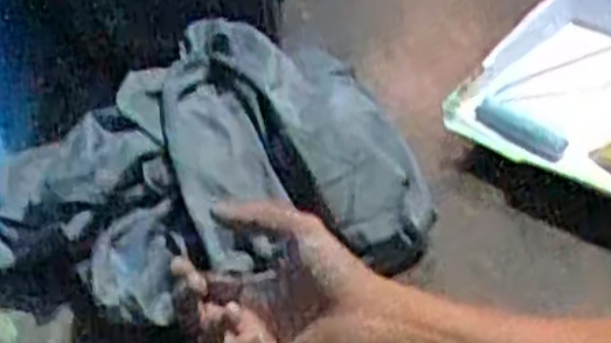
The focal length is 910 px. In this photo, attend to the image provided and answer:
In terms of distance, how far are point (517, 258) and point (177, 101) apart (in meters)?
0.382

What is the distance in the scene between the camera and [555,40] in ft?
3.775

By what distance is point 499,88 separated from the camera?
42.58 inches

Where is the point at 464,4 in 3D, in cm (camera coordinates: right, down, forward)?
(24.8, -26.1, 143.0)

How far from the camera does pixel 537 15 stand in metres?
1.165

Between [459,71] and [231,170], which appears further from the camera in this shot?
[459,71]

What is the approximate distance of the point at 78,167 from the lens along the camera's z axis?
86.7 cm

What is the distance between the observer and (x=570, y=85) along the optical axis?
1108 millimetres

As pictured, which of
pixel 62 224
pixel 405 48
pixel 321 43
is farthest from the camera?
pixel 405 48

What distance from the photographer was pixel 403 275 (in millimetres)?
912

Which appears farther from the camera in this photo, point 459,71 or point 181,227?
point 459,71

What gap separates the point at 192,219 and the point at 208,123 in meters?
0.099

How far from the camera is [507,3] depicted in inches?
59.53

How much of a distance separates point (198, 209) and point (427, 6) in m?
0.639

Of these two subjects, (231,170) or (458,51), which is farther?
(458,51)

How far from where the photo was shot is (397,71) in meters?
1.337

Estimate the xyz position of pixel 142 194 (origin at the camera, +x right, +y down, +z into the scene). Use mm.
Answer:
(-155, 22, 886)

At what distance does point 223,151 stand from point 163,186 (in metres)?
0.068

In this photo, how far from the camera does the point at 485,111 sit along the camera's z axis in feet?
3.453

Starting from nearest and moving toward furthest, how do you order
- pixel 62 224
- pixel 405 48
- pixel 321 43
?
pixel 62 224
pixel 321 43
pixel 405 48

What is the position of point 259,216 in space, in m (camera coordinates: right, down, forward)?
(-0.027, 0.027, 0.542)

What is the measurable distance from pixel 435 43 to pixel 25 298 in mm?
775

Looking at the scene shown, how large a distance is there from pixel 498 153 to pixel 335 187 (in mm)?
234
